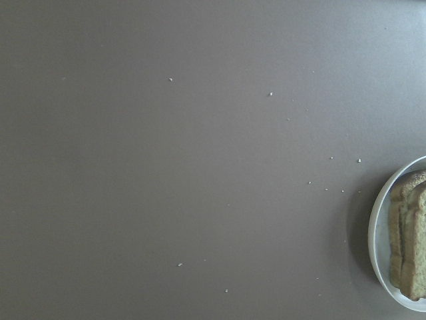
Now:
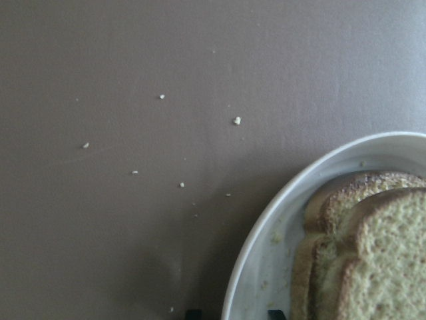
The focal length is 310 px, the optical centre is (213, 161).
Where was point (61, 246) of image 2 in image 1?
[306, 221]
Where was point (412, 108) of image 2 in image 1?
out of view
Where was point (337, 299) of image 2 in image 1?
[413, 225]
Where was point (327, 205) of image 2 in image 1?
[402, 189]
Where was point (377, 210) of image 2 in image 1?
[424, 190]
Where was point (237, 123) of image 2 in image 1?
[359, 161]
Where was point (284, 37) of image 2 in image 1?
[372, 120]
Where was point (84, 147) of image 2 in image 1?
[308, 182]
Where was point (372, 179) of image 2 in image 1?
[418, 176]
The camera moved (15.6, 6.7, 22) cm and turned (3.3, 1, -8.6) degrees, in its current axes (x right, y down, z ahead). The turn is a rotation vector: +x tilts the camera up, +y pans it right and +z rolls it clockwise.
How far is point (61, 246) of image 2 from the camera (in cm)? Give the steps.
Same point in image 1: (306, 221)
Lens distortion: small
Without the rotation = (306, 221) rotated by (-3.3, -1, 8.6) degrees = (290, 252)
Shift in x = 290 - 61 = 229 px
Pixels from centre = 290 - 213 = 77 px
Depth = (focal length * move right - pixels from centre * move ahead) / shift = (310 * 15.6 - 77 * 22) / 229 = (4836 - 1694) / 229 = 3142 / 229 = 13.7 cm
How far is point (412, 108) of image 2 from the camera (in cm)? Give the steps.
Same point in image 1: out of view, so can't triangulate
Depth: about 19.4 cm
